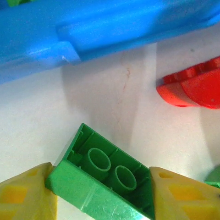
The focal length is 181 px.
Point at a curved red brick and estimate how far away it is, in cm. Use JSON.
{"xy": [205, 86], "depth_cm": 8.3}
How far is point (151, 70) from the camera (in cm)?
11.2
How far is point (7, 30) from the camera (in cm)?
5.3
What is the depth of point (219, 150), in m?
0.12
